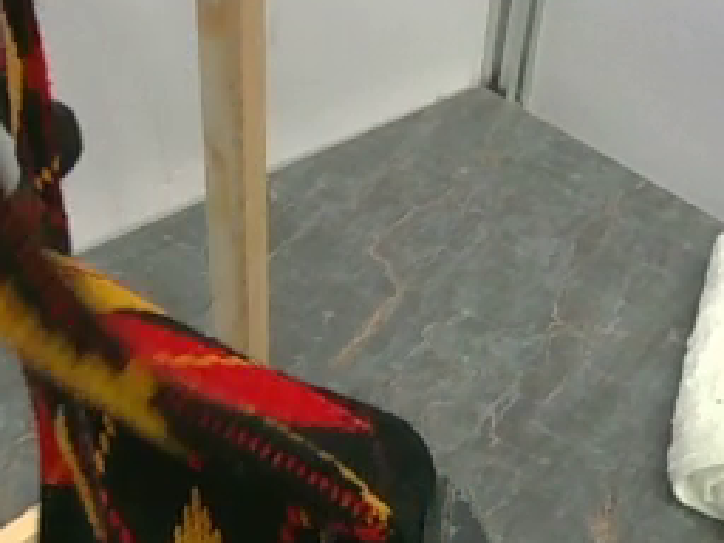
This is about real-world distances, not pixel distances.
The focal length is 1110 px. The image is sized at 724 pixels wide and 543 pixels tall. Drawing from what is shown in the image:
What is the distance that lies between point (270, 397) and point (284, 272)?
1.742 feet

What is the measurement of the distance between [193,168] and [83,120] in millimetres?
90

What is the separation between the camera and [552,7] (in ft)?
2.740

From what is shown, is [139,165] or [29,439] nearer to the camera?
[29,439]

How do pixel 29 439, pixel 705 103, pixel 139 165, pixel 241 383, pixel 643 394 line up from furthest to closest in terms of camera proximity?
pixel 705 103, pixel 139 165, pixel 643 394, pixel 29 439, pixel 241 383

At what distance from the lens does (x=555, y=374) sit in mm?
599

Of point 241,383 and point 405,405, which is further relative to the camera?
point 405,405

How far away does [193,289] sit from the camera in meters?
0.641

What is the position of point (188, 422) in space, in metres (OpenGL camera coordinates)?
(-0.019, -0.017, -0.124)

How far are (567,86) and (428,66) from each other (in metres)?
0.109

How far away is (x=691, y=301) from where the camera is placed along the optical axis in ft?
2.155

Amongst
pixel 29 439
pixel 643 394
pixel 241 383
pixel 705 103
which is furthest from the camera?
pixel 705 103

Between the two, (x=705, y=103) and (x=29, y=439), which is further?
(x=705, y=103)

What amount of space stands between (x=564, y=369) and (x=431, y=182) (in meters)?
0.189

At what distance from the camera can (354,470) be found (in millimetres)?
122

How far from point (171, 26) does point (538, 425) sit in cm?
31.4

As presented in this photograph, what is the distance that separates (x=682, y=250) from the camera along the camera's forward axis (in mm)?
699

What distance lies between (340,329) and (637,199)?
0.801 ft

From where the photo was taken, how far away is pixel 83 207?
675 mm

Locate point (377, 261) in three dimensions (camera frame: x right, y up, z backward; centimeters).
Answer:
(1.0, 0.5, -67.1)

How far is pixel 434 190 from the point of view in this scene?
736mm

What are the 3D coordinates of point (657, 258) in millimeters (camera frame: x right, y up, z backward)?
(186, 7, -689)

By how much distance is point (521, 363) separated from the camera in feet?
1.990
